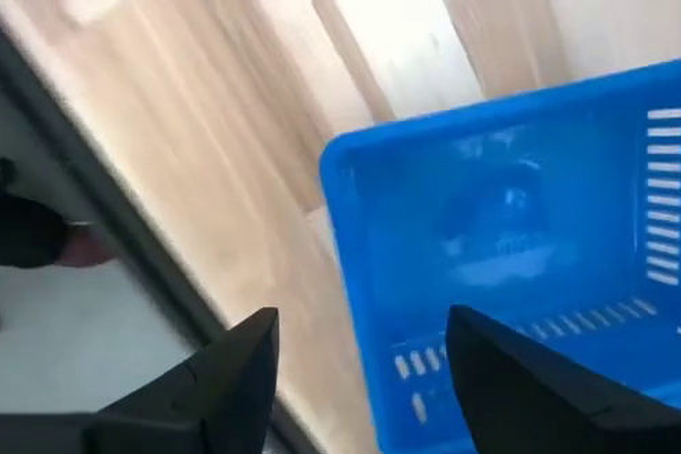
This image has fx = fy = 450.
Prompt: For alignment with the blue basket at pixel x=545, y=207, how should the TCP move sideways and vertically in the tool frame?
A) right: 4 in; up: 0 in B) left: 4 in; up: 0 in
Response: A

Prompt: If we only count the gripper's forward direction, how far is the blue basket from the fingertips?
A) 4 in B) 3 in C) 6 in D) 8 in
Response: A

